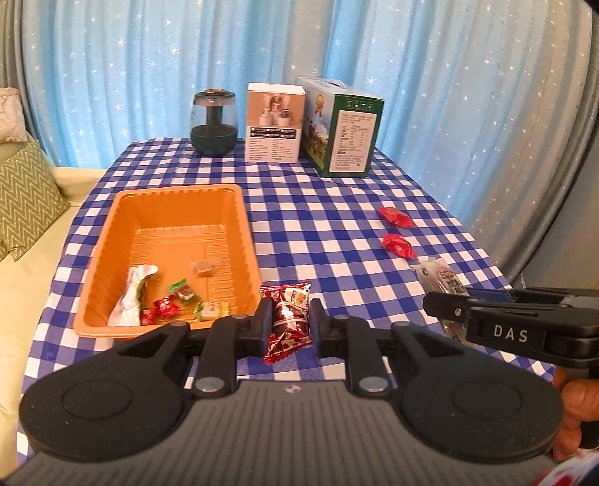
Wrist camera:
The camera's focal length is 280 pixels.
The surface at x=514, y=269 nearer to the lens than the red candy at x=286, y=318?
no
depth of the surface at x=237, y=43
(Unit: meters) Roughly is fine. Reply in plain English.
The surface at x=237, y=43 appears at a camera distance of 0.74 m.
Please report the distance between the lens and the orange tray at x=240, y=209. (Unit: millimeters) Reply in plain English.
The depth of the orange tray at x=240, y=209 is 409 mm.
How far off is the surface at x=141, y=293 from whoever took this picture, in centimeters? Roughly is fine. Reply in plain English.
Seen from the camera, the surface at x=141, y=293 lies at a depth of 32 cm.
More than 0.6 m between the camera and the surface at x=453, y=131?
yes
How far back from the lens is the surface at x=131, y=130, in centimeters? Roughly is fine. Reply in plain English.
Seen from the camera, the surface at x=131, y=130 lies at a depth of 93 cm.
